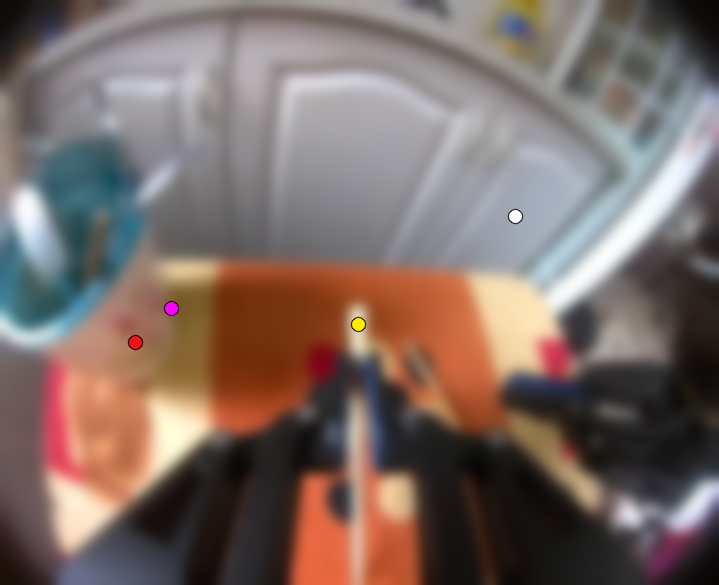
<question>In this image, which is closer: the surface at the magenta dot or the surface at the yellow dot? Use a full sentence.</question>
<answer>Looking at the surface at the magenta dot and the surface at the yellow dot, the camera sits closer to the surface at the yellow dot.</answer>
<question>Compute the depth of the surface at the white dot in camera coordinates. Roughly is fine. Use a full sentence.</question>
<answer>The distance between the lens and the surface at the white dot is 24 inches.</answer>
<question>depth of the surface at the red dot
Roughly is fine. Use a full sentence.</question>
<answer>The surface at the red dot sits 5 inches from the camera.</answer>
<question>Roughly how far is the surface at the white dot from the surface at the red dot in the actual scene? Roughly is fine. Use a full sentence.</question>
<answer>In the real scene, the surface at the white dot and the surface at the red dot are separated by 30 inches, point to point.</answer>
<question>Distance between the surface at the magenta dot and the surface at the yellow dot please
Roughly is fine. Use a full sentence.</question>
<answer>Measured in 3D, the distance from the surface at the magenta dot to the surface at the yellow dot is 7 inches.</answer>
